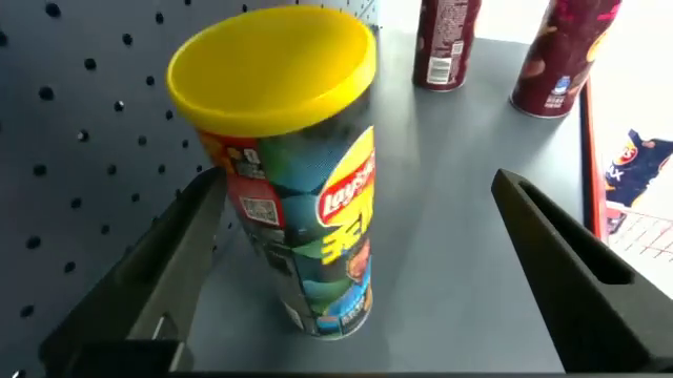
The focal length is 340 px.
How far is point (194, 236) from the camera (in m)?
0.098
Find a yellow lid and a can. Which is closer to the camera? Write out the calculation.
Yellow lid: at (274, 68), depth ≈ 10.5 cm
Can: at (578, 20), depth ≈ 30.4 cm
Comparison: 10.5 < 30.4
Answer: yellow lid
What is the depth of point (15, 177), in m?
0.152
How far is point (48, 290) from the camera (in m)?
0.178
